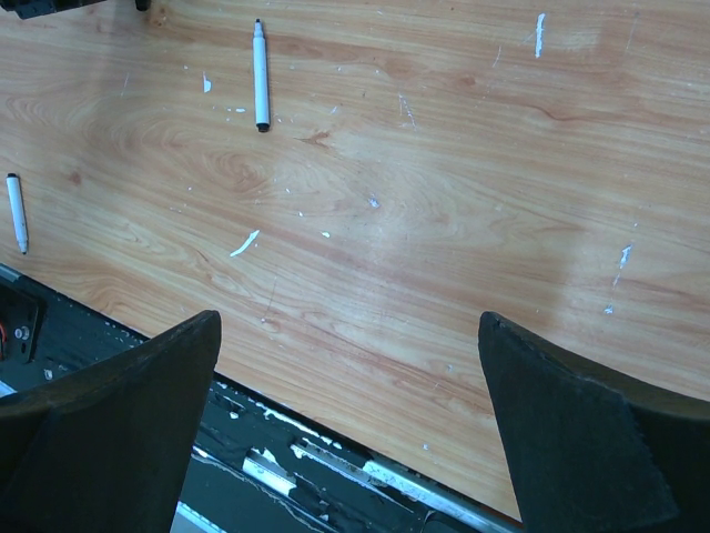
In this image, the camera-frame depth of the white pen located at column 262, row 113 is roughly 327 mm.
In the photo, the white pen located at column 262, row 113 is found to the left of the gripper.
